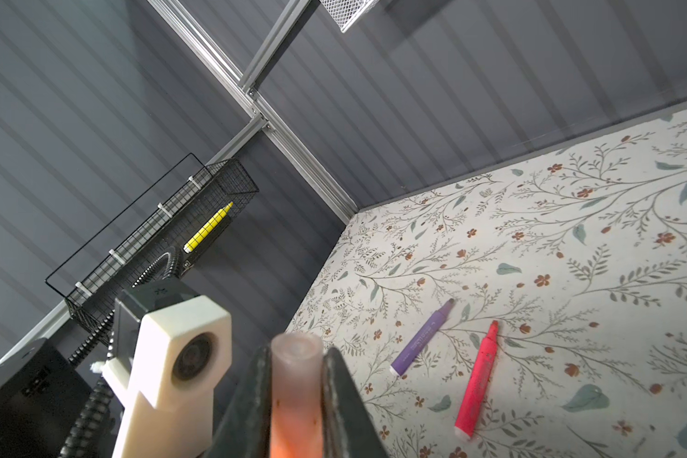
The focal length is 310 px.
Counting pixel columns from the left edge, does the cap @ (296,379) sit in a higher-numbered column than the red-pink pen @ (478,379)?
no
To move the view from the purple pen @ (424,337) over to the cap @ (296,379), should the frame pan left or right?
left
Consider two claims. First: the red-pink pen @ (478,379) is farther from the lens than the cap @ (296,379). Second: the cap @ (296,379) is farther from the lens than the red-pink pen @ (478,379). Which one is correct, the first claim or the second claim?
the first claim
